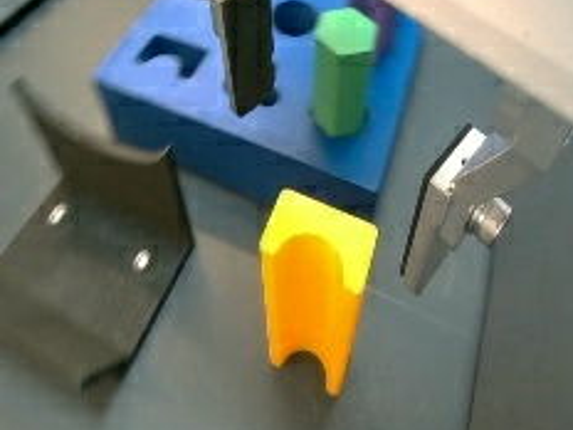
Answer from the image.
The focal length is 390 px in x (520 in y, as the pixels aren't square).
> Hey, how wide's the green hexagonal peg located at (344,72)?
It measures about 1.4 inches.
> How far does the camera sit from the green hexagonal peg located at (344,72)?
The green hexagonal peg located at (344,72) sits about 9.5 inches away.
